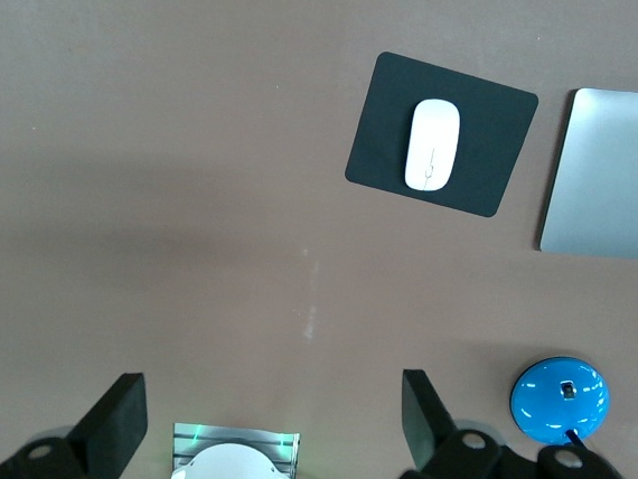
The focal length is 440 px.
Looking at the picture, what's the actual width of the mouse? 2.3 in
